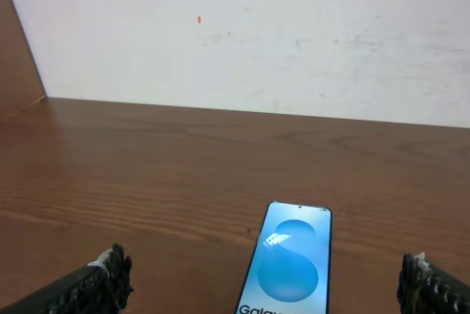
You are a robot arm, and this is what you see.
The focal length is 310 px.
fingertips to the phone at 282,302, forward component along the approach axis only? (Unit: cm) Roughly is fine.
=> 11
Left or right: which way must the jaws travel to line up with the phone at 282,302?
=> right
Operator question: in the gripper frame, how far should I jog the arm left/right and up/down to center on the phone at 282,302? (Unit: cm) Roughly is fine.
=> 1 to the right and 15 down
